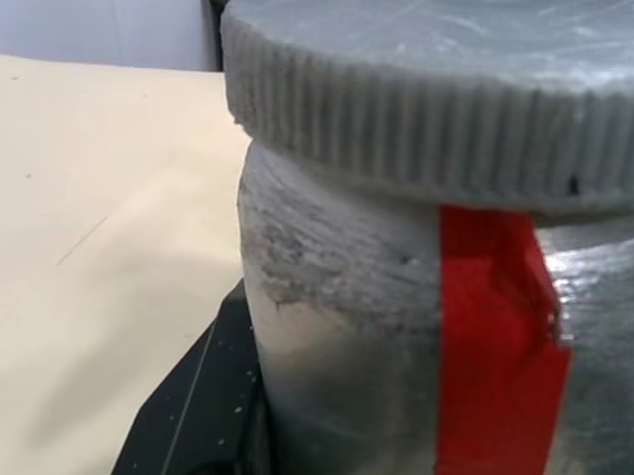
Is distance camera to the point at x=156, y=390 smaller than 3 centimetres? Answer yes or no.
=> No
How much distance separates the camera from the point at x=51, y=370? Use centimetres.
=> It's roughly 30 centimetres from the lens.
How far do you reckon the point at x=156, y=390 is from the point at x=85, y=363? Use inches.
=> Around 10 inches, point to point.
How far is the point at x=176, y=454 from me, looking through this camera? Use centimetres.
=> 6 centimetres or so.
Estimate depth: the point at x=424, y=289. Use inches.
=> Close to 2 inches.
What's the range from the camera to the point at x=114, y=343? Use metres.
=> The depth is 0.31 metres.
